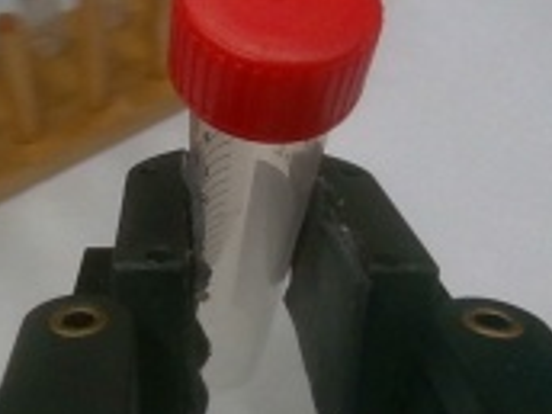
distance from camera to the red cap located at (274, 33): 5.9 centimeters.
the wooden rack located at (17, 36)/pixel (72, 62) closer to camera: The wooden rack located at (17, 36).
depth of pixel (245, 129): 6.5 centimeters.
camera depth of pixel (531, 261): 27.3 centimeters.
camera range to pixel (197, 184): 8.1 centimeters.
pixel (36, 370) camera distance: 6.3 centimeters.
lens-to-pixel (158, 271) distance: 7.5 centimeters.
